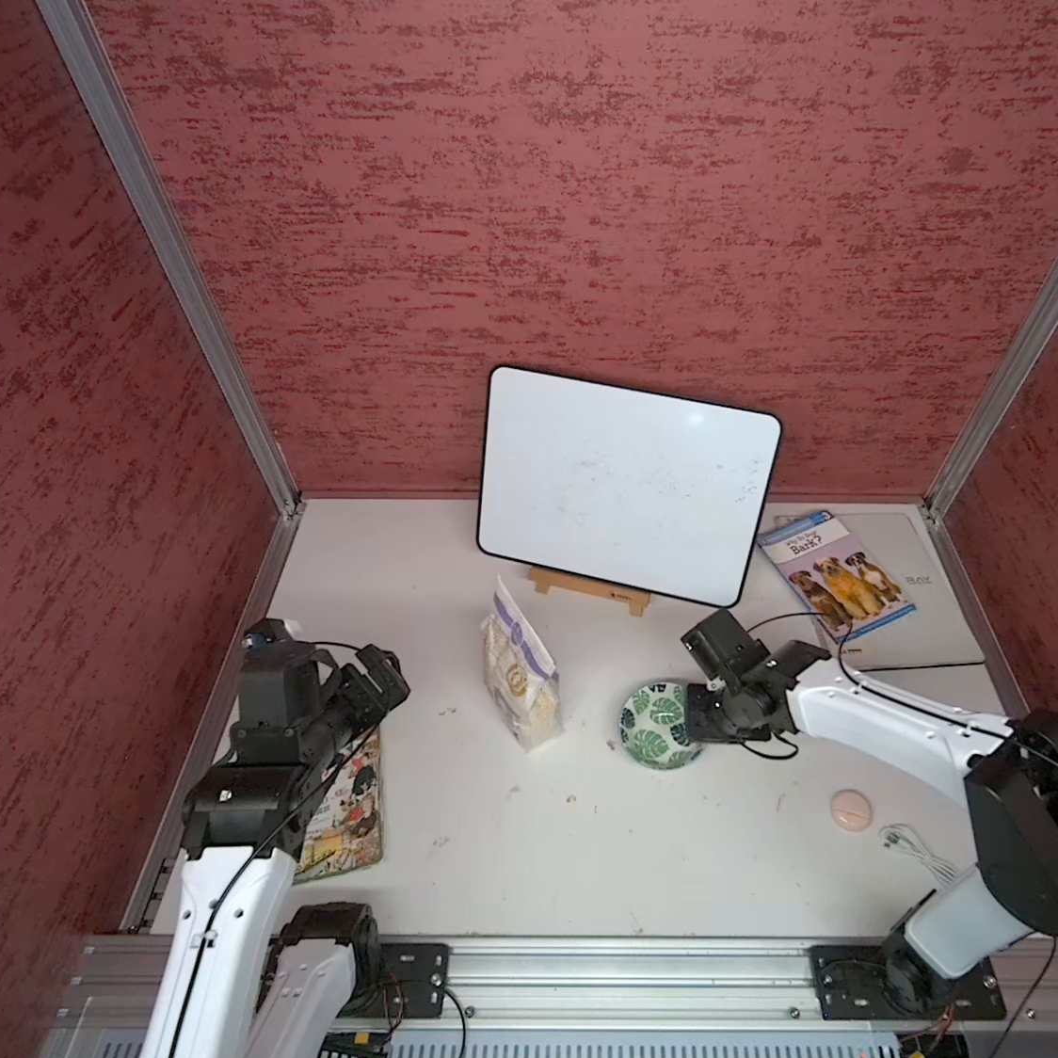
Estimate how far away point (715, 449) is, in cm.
91.9
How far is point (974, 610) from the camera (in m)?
1.144
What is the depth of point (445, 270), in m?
0.940
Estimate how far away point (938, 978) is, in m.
0.634
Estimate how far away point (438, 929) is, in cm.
79.0
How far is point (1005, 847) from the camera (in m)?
0.460
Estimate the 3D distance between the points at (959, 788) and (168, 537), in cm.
95.6
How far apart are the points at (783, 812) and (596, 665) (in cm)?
32.2
